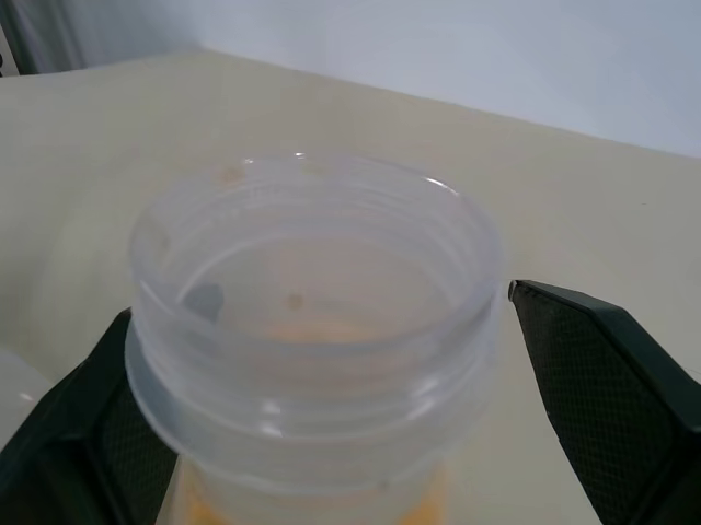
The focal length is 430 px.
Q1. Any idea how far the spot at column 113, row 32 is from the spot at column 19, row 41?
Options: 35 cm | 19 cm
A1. 19 cm

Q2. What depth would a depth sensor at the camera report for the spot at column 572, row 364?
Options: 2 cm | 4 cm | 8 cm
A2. 8 cm

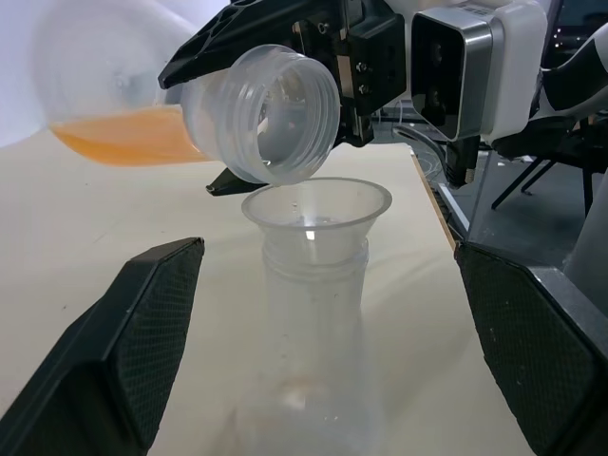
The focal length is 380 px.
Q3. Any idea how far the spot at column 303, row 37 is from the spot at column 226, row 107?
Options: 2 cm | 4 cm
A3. 4 cm

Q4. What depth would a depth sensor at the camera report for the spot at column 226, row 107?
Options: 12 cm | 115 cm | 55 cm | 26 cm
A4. 12 cm

